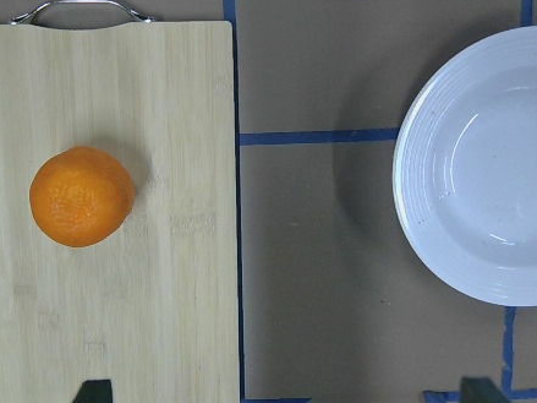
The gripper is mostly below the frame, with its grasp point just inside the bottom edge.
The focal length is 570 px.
Q1. quick check: the orange located at column 82, row 192 left or right of the tool tip
[A] left [B] right
A1. A

Q2. distance camera the orange located at column 82, row 192
[A] 21.6 cm [B] 138.5 cm [C] 40.1 cm [D] 74.5 cm
A2. C

Q3. In the hand cam, gripper up or down to aim squarely at the orange located at column 82, row 192?
[A] down [B] up
A3. B

